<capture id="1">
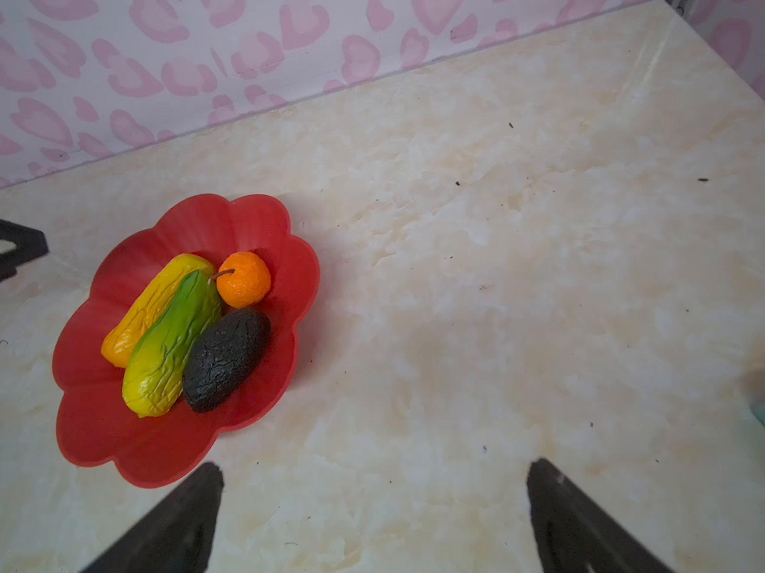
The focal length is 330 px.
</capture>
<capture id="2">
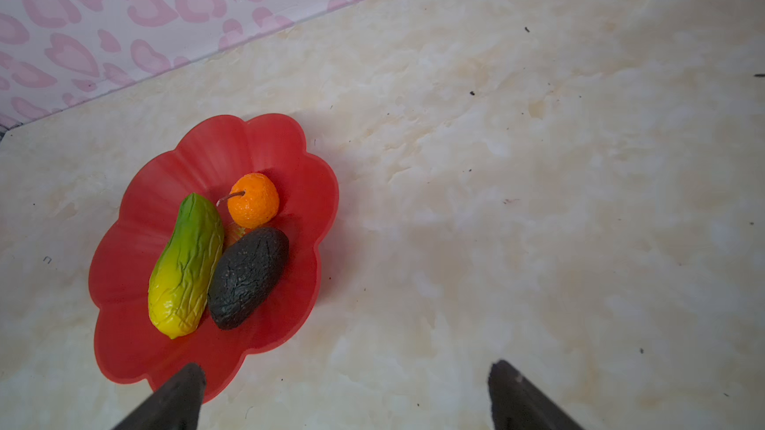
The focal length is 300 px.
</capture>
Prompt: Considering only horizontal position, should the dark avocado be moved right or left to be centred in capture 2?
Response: Right

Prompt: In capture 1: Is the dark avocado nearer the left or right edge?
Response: Left

